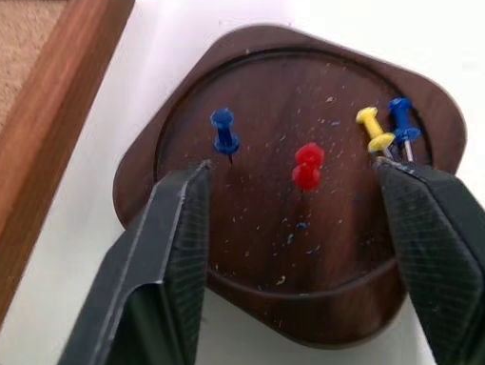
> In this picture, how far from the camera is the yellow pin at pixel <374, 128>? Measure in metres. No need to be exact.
It's roughly 0.12 m from the lens.
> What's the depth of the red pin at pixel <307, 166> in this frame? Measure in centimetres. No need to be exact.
The red pin at pixel <307, 166> sits about 11 cm away.
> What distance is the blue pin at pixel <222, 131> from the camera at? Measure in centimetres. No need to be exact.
The depth is 10 cm.
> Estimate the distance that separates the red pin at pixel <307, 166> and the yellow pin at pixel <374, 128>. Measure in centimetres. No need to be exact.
Roughly 3 cm.
